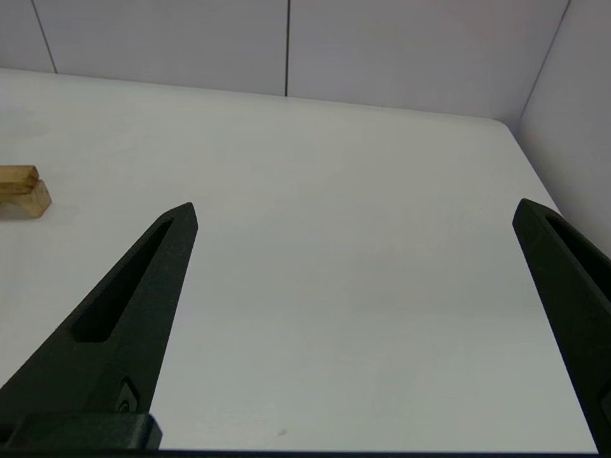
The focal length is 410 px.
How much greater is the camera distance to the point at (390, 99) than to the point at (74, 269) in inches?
11.5

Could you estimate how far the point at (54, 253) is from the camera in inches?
14.6

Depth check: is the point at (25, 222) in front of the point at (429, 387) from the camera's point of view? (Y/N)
N

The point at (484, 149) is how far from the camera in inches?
22.9

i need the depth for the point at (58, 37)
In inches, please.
25.1

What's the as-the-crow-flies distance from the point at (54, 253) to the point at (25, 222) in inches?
2.4

